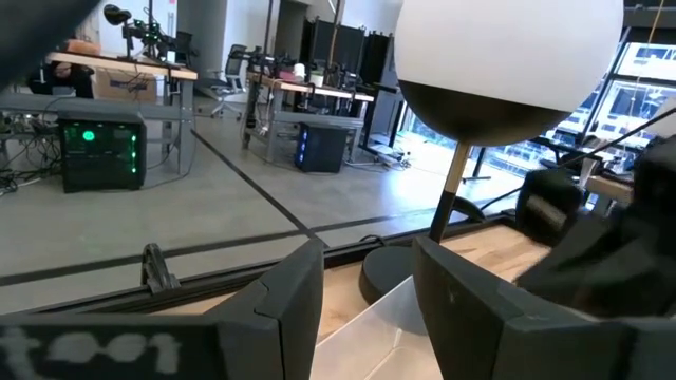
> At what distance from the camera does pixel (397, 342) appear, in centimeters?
I'd estimate 35.3 centimeters.
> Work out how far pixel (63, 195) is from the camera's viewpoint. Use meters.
Looks like 2.177 meters.
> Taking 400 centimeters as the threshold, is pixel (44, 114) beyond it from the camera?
Nope
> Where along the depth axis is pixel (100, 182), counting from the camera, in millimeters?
Depth: 2301 millimeters.
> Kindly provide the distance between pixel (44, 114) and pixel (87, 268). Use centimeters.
115.7 centimeters or so.
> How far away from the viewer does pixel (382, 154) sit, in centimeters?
It's about 466.4 centimeters away.
